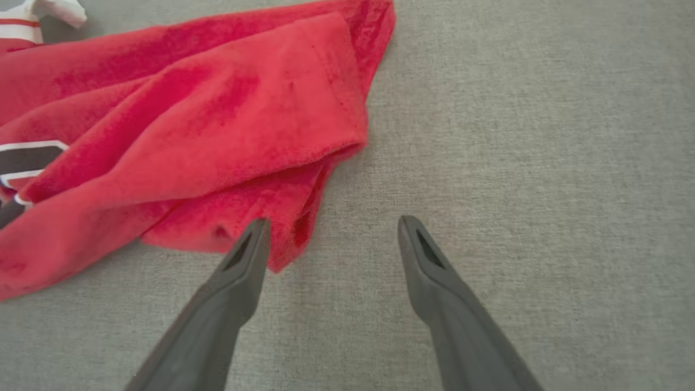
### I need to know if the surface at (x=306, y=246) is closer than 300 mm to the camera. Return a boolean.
True

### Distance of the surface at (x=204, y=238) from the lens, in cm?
14.7 cm

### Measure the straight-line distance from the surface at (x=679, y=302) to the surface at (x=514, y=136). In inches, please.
3.7 in

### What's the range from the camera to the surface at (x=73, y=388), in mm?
143 mm

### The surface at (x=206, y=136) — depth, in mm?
132 mm

